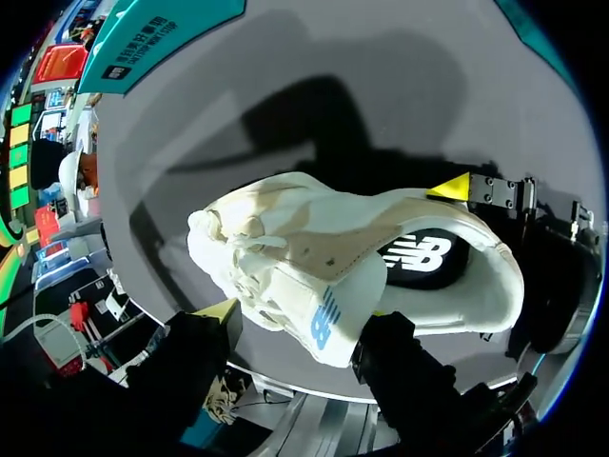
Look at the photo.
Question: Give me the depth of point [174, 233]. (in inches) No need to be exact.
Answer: approximately 11 in

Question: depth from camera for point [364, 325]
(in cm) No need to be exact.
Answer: approximately 8 cm

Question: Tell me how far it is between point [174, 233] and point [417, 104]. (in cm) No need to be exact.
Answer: approximately 36 cm

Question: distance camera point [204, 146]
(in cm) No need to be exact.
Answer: approximately 22 cm

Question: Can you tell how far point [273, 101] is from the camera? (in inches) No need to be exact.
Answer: approximately 7 in

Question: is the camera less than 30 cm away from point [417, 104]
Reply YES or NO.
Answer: YES

